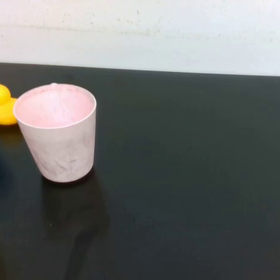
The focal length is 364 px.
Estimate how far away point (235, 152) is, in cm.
49.5
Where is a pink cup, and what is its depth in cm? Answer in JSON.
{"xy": [59, 133], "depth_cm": 37.0}
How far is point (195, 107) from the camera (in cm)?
57.0
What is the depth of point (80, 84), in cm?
59.3
